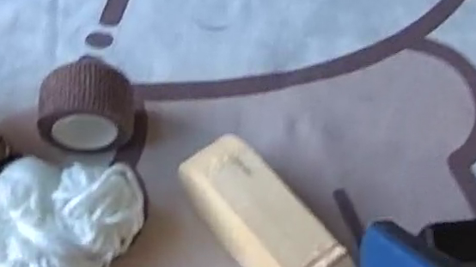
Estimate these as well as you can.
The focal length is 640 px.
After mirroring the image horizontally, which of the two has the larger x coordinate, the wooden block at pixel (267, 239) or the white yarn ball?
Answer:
the white yarn ball
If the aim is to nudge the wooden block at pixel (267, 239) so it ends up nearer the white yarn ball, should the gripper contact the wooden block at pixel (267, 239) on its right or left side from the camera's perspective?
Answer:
right
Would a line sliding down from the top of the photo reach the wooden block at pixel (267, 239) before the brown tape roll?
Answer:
no
